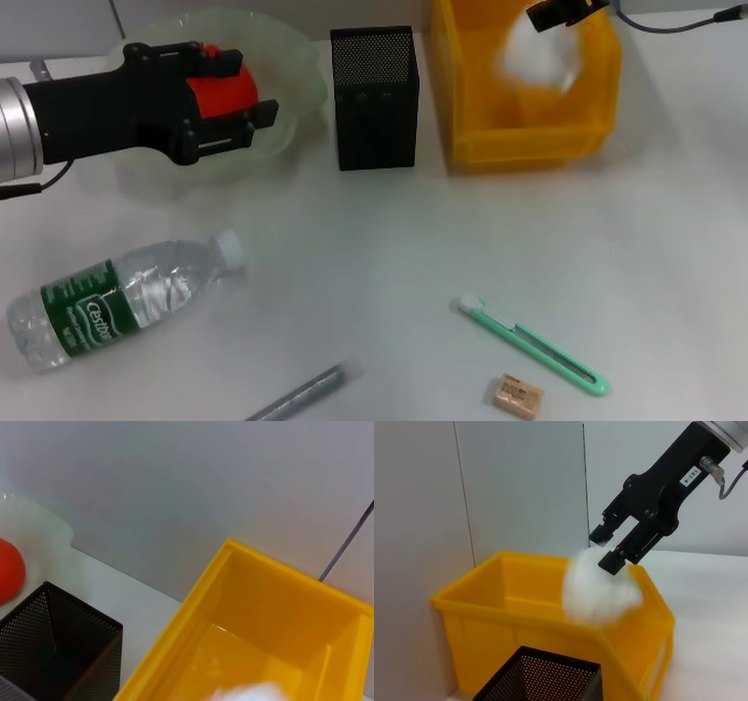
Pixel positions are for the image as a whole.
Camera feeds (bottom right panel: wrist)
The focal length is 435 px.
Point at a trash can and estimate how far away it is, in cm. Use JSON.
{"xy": [514, 604], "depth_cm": 55.6}
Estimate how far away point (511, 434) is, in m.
0.58
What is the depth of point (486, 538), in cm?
53.5
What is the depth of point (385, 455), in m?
0.38
